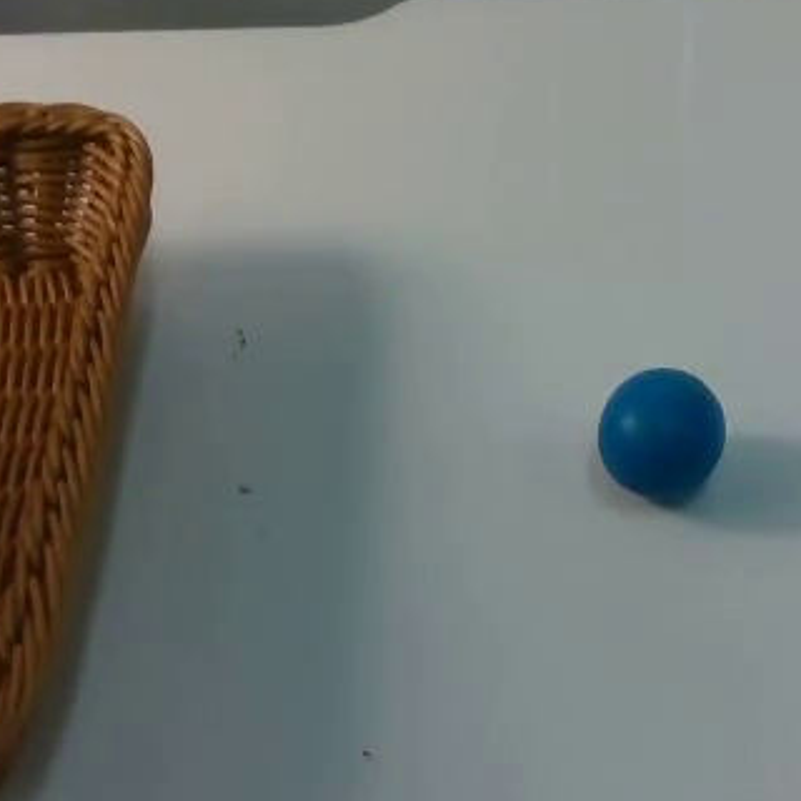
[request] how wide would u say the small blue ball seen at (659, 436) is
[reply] Approximately 0.040 metres
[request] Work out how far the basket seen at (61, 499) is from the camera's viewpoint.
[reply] Approximately 0.443 metres
